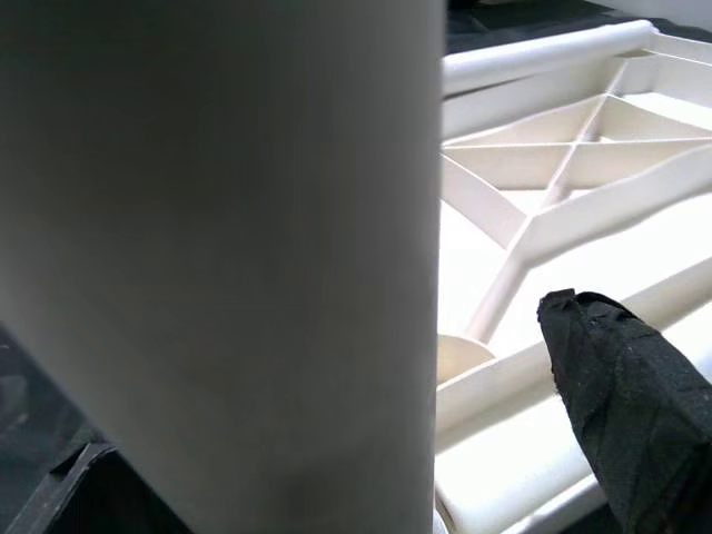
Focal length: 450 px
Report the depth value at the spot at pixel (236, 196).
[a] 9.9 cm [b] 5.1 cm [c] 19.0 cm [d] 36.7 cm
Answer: [b] 5.1 cm
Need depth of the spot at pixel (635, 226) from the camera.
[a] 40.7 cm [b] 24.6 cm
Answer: [b] 24.6 cm
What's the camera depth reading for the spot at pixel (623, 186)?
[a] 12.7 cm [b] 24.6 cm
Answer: [b] 24.6 cm
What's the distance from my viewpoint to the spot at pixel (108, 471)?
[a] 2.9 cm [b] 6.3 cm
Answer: [b] 6.3 cm
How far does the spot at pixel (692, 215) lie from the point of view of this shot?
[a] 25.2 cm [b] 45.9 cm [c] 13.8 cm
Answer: [a] 25.2 cm
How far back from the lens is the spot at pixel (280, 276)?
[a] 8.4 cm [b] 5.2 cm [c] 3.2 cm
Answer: [b] 5.2 cm
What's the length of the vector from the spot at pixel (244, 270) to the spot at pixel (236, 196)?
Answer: 0.9 cm
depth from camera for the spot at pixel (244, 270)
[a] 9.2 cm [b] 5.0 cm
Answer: [b] 5.0 cm
